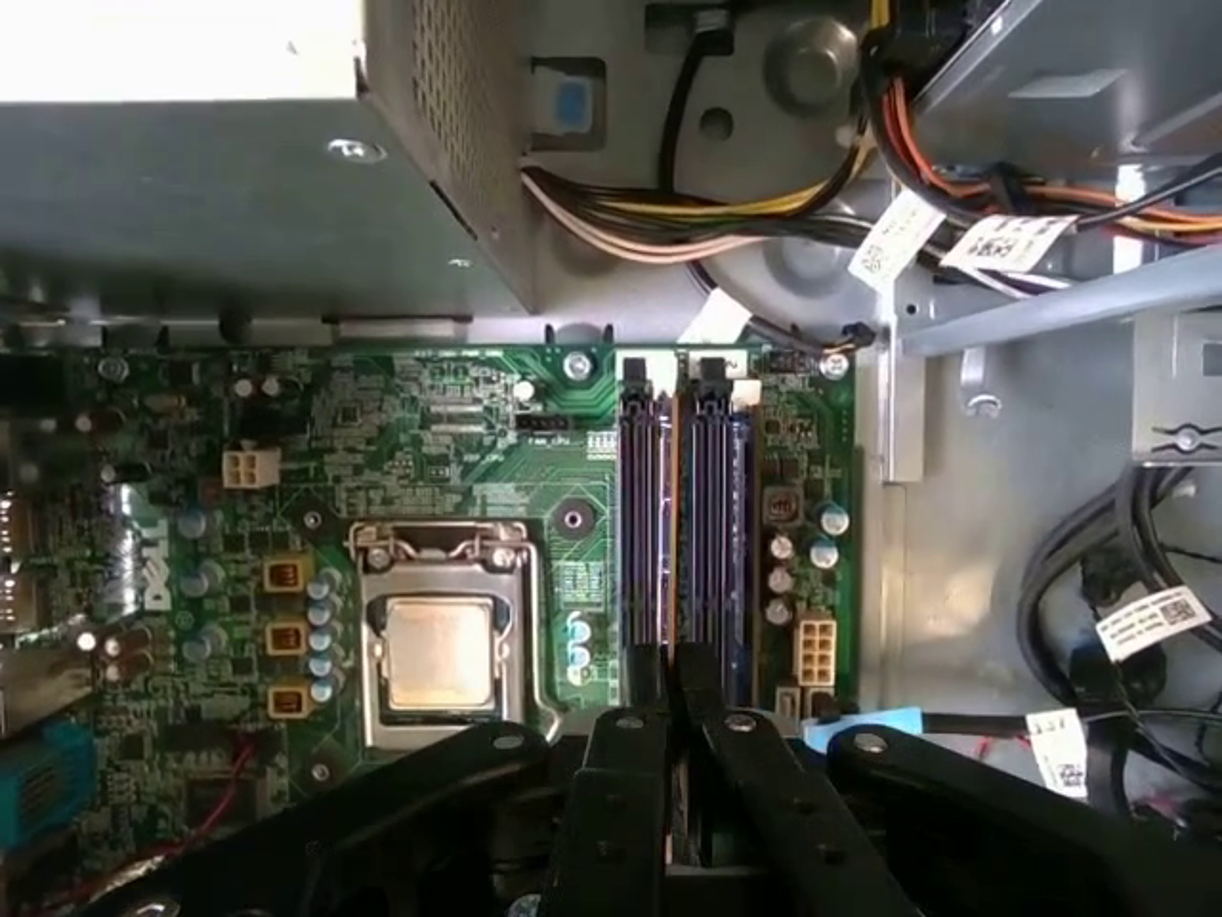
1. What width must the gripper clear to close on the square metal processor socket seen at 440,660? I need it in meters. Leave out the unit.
0.031
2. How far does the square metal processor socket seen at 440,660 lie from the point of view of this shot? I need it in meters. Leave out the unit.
0.214
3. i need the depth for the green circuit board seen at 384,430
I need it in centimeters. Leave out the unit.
21.4
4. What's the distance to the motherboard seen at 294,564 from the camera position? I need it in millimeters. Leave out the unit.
214
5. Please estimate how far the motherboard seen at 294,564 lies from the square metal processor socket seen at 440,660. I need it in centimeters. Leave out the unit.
4.9
